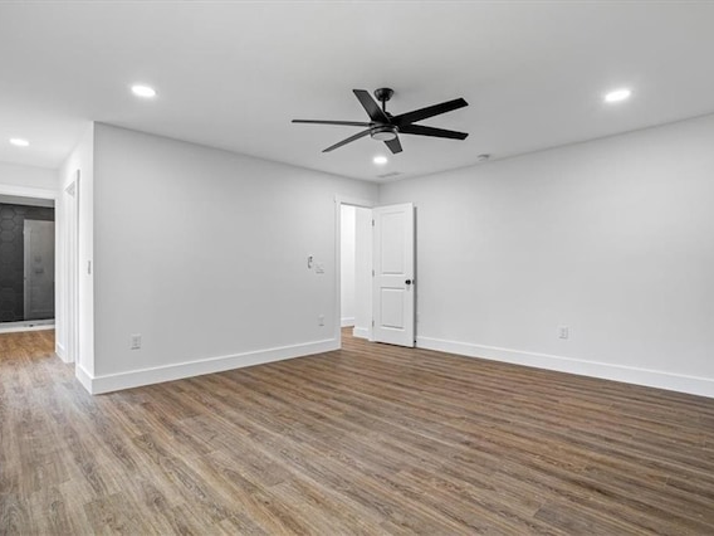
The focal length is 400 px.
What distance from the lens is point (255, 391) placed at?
3931mm

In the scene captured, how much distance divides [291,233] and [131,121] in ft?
7.57

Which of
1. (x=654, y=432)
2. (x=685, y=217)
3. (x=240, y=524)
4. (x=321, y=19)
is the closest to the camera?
(x=240, y=524)

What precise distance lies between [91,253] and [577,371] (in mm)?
5348

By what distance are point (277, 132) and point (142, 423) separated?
2.98 metres

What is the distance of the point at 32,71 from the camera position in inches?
113

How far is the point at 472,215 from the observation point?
5711 millimetres

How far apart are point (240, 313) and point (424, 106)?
10.4ft

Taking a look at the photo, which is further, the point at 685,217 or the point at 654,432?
the point at 685,217

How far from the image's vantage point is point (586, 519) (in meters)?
2.00

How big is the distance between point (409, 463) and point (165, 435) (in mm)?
1745

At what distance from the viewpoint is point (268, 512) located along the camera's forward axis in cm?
200

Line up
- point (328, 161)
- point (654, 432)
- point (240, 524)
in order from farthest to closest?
point (328, 161), point (654, 432), point (240, 524)

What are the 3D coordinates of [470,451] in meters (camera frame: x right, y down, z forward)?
(0.75, 1.21, 2.71)

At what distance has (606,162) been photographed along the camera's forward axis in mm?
4504

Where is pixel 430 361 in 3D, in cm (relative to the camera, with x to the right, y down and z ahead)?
(95, 122, 530)

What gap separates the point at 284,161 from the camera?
17.6 ft

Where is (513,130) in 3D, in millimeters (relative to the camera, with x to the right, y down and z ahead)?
(1611, -1423, 4230)

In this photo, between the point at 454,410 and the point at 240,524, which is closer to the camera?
the point at 240,524

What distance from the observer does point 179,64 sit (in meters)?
2.80

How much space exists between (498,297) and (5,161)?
22.3ft

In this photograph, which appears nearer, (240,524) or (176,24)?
(240,524)

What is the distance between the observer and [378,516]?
1.98 m
